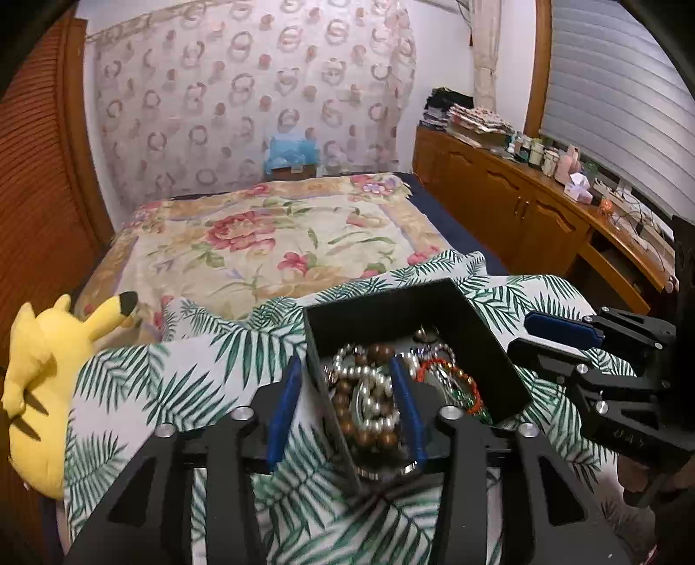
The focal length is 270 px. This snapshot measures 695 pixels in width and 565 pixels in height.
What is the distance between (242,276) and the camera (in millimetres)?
712

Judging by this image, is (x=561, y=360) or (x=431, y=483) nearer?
(x=561, y=360)

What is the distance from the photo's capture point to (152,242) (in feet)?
2.67

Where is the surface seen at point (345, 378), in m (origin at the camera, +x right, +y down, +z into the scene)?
(-0.001, 0.061, 0.193)

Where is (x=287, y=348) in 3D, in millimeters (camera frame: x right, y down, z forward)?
(-53, 47, 229)

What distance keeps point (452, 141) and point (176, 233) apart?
1.71 metres

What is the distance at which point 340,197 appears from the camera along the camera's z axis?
3.661 ft

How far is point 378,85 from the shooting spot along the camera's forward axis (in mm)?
1459

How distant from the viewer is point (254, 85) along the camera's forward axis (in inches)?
49.95

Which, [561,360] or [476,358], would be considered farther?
[476,358]

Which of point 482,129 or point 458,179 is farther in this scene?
point 458,179

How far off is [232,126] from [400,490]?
1972mm

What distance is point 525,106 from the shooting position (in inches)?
45.41

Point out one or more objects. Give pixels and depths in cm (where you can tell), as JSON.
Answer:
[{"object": "black open box", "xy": [487, 343], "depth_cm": 18.4}, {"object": "yellow plush toy", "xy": [48, 370]}, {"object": "palm-leaf cloth", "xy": [183, 391], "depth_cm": 18.8}, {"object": "wooden cabinet", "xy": [527, 214], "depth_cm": 109.9}, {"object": "floral bedspread", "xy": [269, 238], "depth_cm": 86.8}]

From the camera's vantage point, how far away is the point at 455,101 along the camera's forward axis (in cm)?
143.4

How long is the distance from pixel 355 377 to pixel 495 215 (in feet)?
4.94

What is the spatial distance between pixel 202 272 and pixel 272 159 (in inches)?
50.08

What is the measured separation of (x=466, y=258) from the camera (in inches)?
31.26
